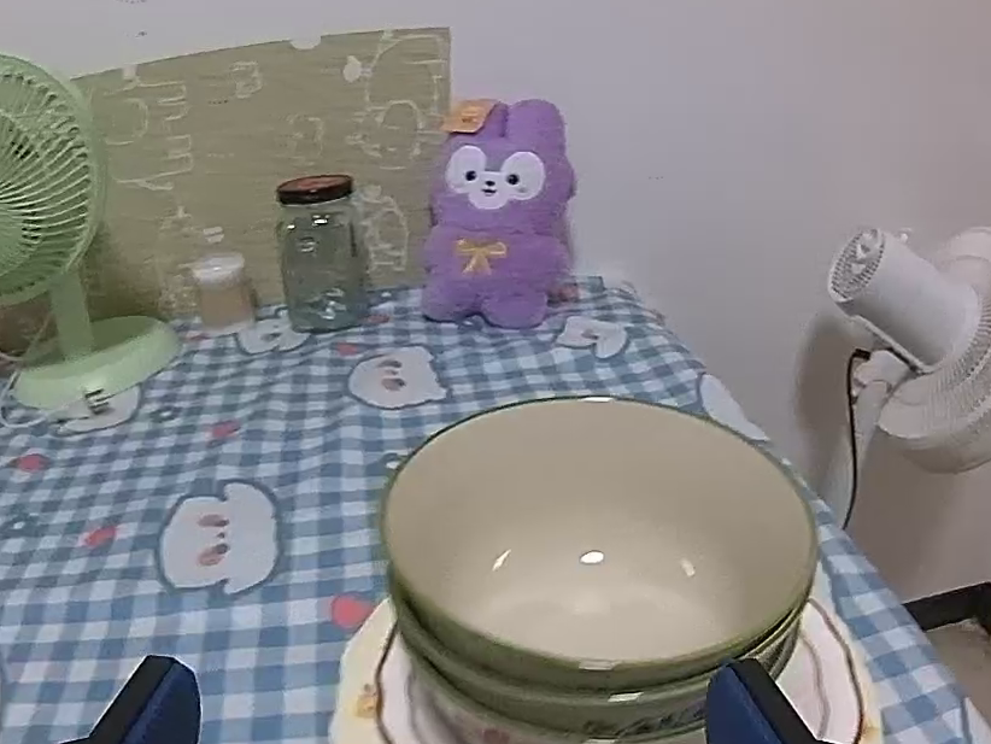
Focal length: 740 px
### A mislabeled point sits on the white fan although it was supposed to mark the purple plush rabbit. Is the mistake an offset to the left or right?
right

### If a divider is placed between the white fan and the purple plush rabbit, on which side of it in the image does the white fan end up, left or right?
right

